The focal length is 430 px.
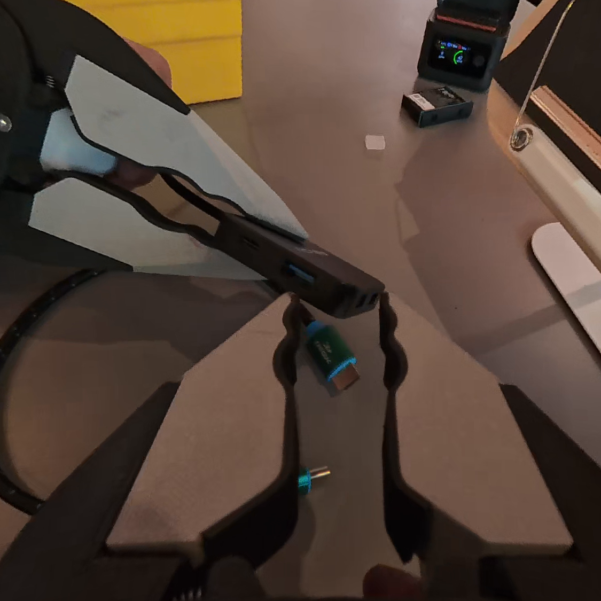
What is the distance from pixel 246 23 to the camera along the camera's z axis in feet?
1.680

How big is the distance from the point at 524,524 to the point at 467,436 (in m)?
0.019

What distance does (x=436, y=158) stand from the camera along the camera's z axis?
36.4 cm

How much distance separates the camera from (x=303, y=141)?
374 millimetres

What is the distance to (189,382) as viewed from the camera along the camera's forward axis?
9.6 centimetres

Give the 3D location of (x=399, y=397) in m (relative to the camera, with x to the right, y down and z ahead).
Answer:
(0.022, 0.021, 0.088)

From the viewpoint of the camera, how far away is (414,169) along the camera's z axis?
0.355 m

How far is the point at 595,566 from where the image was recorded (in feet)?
0.176

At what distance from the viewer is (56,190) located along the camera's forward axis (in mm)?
179

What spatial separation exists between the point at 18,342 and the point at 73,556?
22.1 cm

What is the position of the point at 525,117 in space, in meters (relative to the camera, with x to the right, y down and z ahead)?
(0.125, -0.098, 0.233)

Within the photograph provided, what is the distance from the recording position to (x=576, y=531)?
0.058 m

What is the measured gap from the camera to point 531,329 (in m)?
0.253

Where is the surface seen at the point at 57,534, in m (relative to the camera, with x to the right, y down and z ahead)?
(-0.036, 0.035, 0.065)
